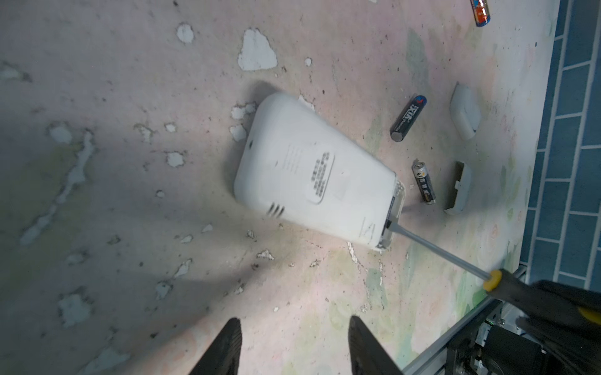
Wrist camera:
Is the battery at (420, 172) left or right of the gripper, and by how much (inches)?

4.5 inches right.

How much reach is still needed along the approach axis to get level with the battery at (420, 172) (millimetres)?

115 millimetres.

